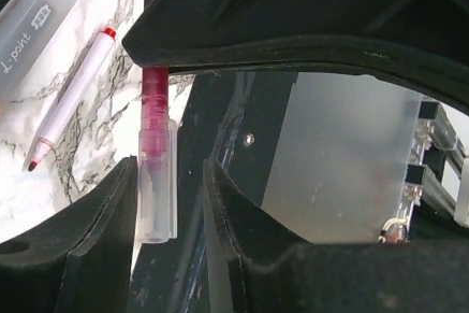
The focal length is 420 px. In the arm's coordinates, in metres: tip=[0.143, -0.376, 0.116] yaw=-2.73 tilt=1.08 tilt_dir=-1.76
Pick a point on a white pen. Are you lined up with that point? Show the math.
White pen: pixel (63, 111)
Spot straight below the gripper: (160, 164)
Gap right in the picture ≈ 0.011 m (measured parallel to the ground, though from here the point appears left of the landing spot)
Gap up in the picture ≈ 0.015 m
Picture right, in the arm's axes = (cos(yaw), sin(yaw)) = (cos(-2.73), sin(-2.73)) = (-0.916, -0.400)
Picture up, in the arm's axes = (-sin(yaw), cos(yaw)) = (0.400, -0.916)
Move = gap right × picture right + gap up × picture up = 0.011 × (-0.916, -0.400) + 0.015 × (0.400, -0.916) = (-0.004, -0.018) m
Target = tip + move = (0.143, -0.376) + (-0.004, -0.018) = (0.139, -0.394) m
Length of the move = √((-0.004)² + (-0.018)²) = 0.018 m
Lined up (within 0.02 m)? 0.018 < 0.02, so yes
